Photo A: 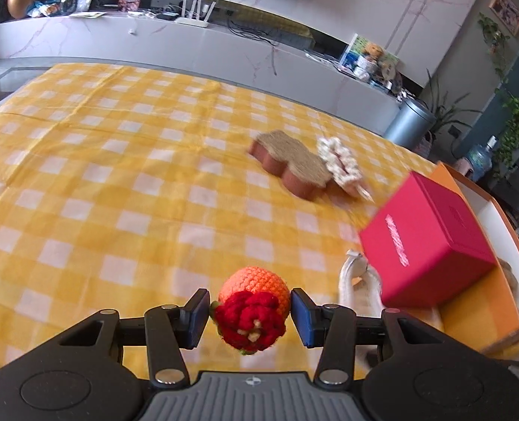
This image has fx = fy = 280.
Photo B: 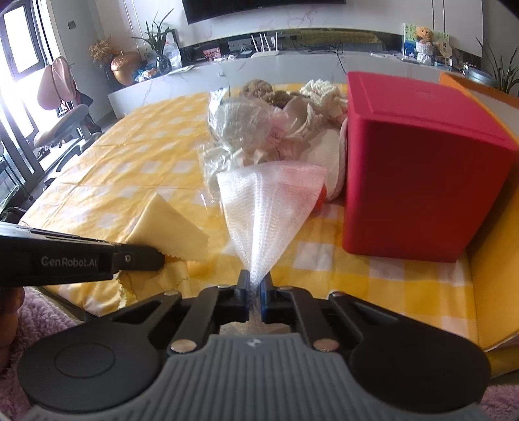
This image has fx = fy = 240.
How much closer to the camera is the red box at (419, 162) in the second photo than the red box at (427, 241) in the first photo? 12.4 centimetres
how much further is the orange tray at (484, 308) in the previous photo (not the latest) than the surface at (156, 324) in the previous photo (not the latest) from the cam ~15.4 centimetres
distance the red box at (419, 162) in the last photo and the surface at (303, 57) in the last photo ~159.7 centimetres
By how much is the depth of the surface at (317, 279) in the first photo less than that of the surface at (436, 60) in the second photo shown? 78.2 centimetres
